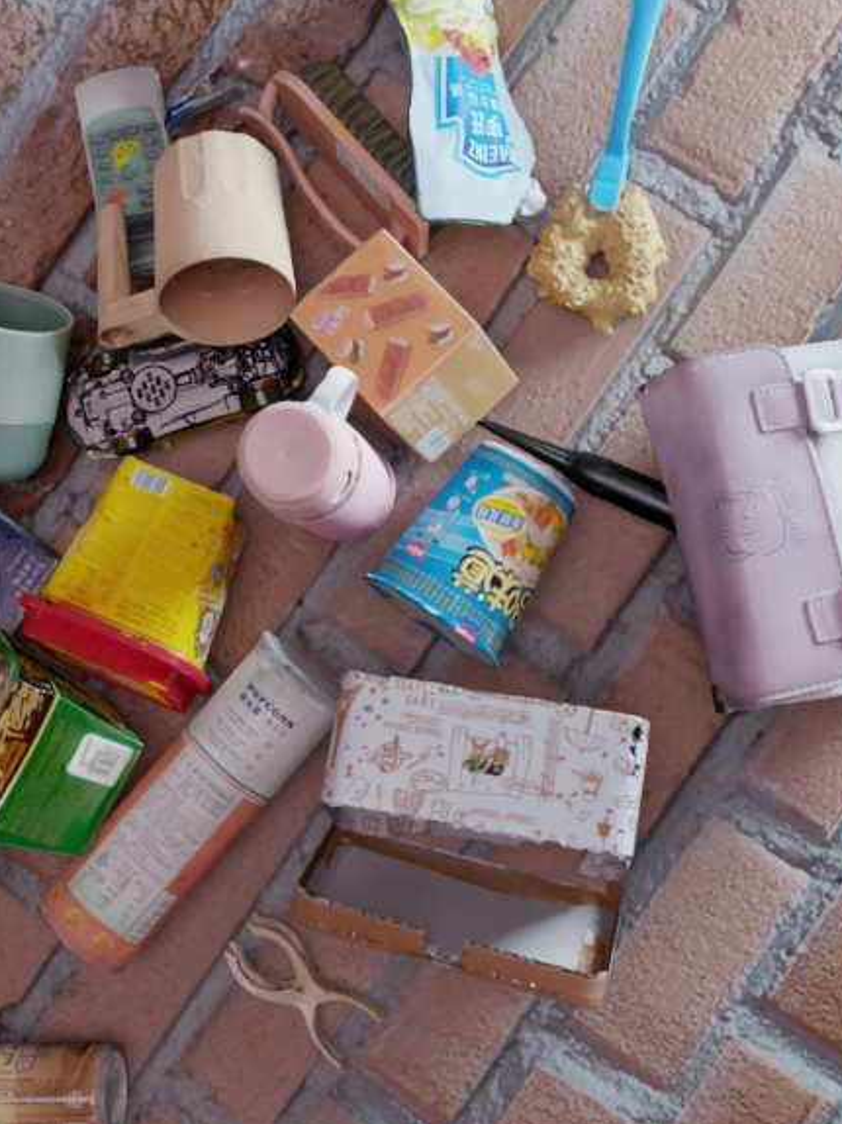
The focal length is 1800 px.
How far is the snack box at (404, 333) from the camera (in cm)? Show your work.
Edge pixels: (336, 266), (475, 424)
Actual size across the view ≈ 12.6 cm
Size in pixels = √((475 - 336)² + (424 - 266)²) = 210 px
Distance from the camera = focal length × actual size / size in pixels = 1800 × 12.6 / 210 = 108.0 cm
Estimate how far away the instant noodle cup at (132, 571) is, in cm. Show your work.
Edge pixels: (189, 479), (101, 678)
Actual size across the view ≈ 13.2 cm
Size in pixels = √((189 - 101)² + (678 - 479)²) = 218 px
Distance from the camera = focal length × actual size / size in pixels = 1800 × 13.2 / 218 = 109.0 cm
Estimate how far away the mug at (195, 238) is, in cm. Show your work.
Edge pixels: (206, 130), (206, 346)
Actual size across the view ≈ 13.1 cm
Size in pixels = 346 - 130 = 216 px
Distance from the camera = focal length × actual size / size in pixels = 1800 × 13.1 / 216 = 109.2 cm
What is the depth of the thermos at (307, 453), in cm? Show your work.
Edge pixels: (289, 400), (343, 541)
Actual size across the view ≈ 8.6 cm
Size in pixels = √((343 - 289)² + (541 - 400)²) = 151 px
Distance from the camera = focal length × actual size / size in pixels = 1800 × 8.6 / 151 = 102.5 cm
